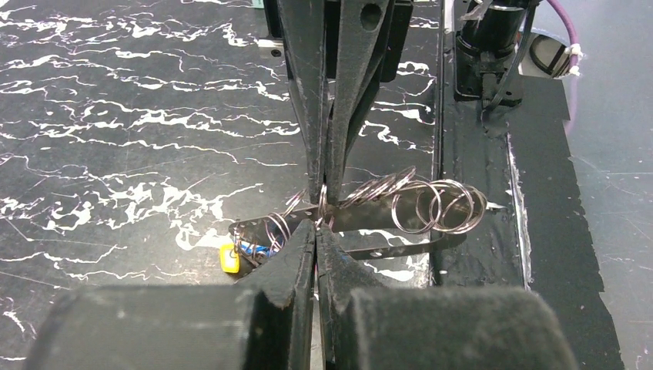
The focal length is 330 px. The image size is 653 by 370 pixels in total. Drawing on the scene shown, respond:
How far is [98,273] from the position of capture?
27.8 cm

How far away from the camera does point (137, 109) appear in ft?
1.270

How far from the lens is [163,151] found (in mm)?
349

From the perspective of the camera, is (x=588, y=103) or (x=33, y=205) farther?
(x=588, y=103)

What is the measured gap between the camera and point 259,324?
37 millimetres

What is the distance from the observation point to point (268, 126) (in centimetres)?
35.9

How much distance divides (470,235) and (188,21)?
0.478 meters

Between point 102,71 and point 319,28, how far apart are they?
42.7 cm

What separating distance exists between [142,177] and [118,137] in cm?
7.2

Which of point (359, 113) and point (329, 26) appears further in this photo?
point (359, 113)

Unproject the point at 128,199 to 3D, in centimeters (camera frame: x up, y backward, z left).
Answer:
(-1.1, -31.8, 18.4)

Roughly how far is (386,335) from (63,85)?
0.535 metres

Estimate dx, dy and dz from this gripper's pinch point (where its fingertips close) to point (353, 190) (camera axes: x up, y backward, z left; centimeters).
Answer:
(1.6, -15.9, -3.3)

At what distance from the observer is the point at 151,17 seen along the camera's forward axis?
499 millimetres

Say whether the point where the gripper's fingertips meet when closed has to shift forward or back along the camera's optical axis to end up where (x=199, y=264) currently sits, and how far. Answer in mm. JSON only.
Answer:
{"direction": "forward", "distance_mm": 128}

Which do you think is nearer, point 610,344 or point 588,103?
point 610,344

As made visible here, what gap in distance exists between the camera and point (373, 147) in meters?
0.334

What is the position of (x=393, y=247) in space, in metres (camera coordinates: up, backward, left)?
(-0.049, -0.276, -0.060)

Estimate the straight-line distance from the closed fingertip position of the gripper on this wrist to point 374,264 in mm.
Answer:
135

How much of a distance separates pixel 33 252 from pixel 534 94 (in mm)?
520

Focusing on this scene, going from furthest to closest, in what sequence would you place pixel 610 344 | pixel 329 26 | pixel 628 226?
pixel 628 226
pixel 610 344
pixel 329 26

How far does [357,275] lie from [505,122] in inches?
12.88

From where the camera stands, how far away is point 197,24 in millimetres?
480

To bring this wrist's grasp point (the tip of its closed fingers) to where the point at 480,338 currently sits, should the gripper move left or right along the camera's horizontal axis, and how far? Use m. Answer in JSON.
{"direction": "right", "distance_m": 0.017}

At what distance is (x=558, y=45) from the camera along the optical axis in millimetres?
406

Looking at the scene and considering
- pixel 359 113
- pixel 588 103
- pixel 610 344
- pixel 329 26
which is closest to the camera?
pixel 329 26

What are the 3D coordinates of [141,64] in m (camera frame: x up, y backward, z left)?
(0.163, -0.435, 0.236)
